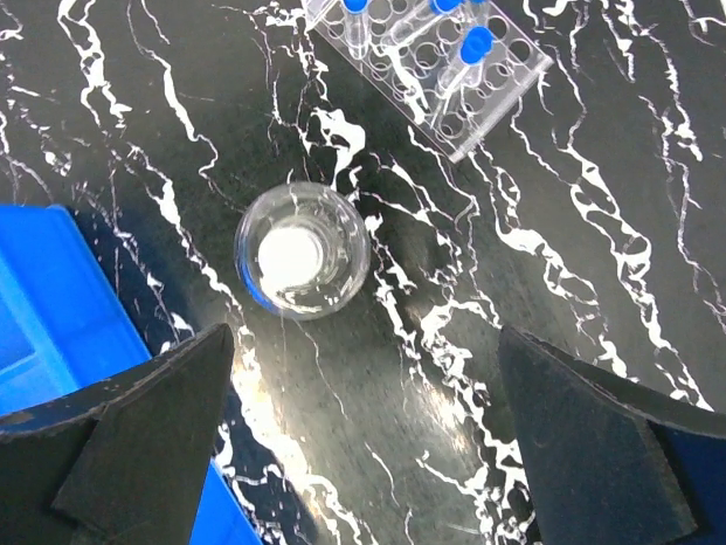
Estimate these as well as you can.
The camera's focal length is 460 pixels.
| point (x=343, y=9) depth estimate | 292 millimeters. |
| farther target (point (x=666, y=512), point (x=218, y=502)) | Point (x=218, y=502). |
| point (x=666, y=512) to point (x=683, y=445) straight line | 12 millimeters. |
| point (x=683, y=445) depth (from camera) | 61 millimeters. |
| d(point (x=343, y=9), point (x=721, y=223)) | 291 millimeters. |
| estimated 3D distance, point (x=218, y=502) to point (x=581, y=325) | 277 millimeters. |
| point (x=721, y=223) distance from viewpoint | 306 millimeters. |
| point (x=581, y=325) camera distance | 314 millimeters. |
